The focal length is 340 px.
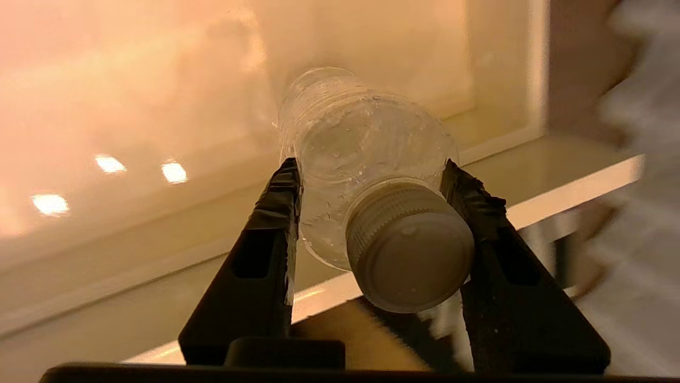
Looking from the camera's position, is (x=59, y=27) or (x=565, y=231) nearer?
(x=59, y=27)

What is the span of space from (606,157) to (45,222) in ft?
1.213

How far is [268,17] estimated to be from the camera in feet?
0.751

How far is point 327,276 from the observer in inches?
6.77

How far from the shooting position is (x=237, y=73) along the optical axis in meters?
0.237

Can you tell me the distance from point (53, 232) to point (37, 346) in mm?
93

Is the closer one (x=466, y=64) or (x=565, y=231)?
(x=466, y=64)

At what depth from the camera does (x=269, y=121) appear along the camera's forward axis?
254mm

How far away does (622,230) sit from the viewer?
2.611ft

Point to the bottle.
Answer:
[366,153]

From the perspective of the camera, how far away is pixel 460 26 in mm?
265

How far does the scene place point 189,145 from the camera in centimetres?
24.5

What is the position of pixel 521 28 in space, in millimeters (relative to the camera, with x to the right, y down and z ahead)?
(115, -104, 217)

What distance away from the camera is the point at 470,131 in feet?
0.862

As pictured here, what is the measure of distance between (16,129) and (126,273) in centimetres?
11.5

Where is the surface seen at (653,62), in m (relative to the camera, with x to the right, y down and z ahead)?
(0.601, -0.249, 0.651)

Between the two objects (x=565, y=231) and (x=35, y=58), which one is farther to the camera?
(x=565, y=231)

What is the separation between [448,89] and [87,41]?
10.05 inches

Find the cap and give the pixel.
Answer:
(411, 250)
